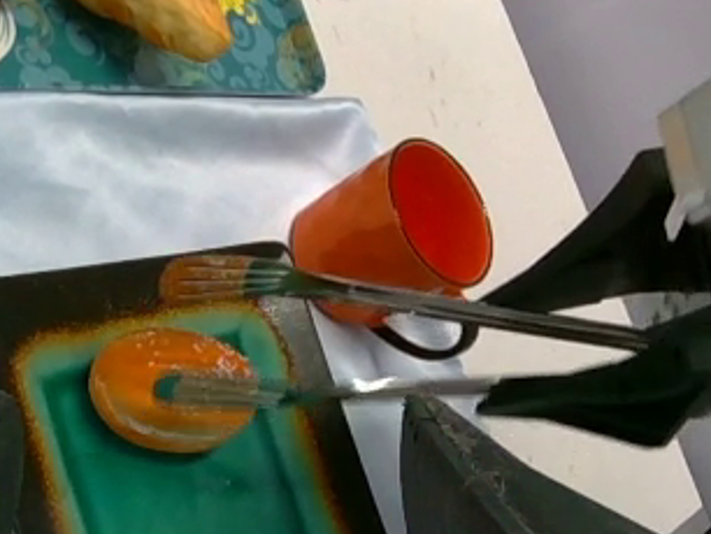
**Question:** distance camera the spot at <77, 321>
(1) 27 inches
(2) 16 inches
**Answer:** (2) 16 inches

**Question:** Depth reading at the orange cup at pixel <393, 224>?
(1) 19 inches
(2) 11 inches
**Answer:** (1) 19 inches

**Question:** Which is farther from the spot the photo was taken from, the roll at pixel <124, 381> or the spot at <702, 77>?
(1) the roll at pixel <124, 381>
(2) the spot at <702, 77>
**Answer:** (2) the spot at <702, 77>

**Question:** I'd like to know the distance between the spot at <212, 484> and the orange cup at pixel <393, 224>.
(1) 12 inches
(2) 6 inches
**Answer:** (2) 6 inches

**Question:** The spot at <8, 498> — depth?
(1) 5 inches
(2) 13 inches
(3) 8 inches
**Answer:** (1) 5 inches

